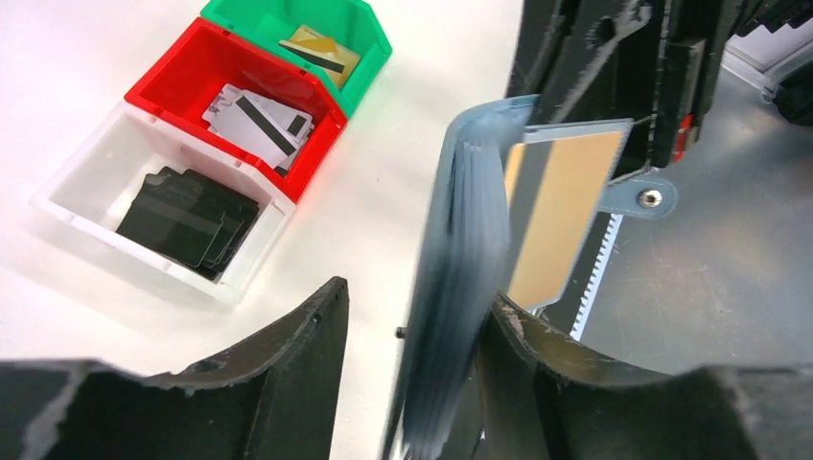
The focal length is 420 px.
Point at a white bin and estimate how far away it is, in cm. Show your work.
Location: (136, 144)
Edge pixels: (135, 257), (196, 139)
Apparent span = sqrt((196 - 135)^2 + (257 - 139)^2) = 133 px
True span: about 12.0 cm
Distance from the camera = focal length * true span / apparent span = 420 * 12.0 / 133 = 37.9 cm
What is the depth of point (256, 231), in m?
0.410
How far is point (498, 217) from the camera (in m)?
0.110
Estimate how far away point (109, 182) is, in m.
0.406
